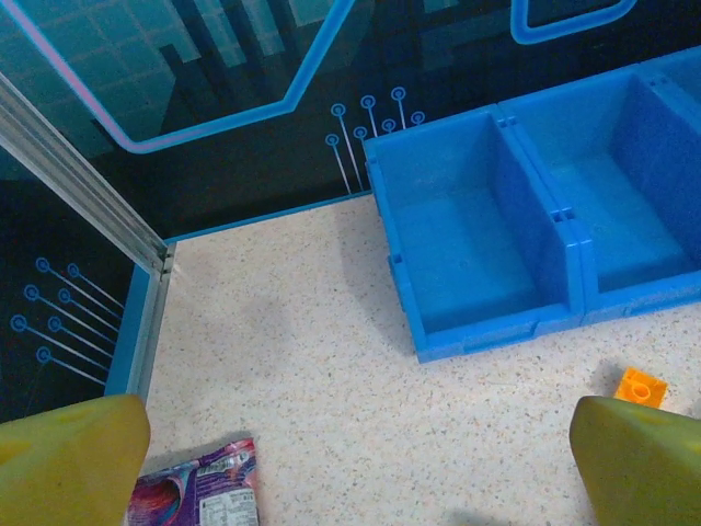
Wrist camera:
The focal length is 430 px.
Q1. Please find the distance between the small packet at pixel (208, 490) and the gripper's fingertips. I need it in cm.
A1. 36 cm

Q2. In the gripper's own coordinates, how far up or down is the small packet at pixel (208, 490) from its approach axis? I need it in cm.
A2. 28 cm down

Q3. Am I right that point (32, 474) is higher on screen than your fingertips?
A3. no

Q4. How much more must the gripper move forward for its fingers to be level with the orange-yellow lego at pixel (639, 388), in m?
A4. 0.21 m

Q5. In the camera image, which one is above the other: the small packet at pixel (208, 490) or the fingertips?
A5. the fingertips

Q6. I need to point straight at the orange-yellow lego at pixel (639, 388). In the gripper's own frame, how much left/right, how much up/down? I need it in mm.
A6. 242 mm right, 188 mm down

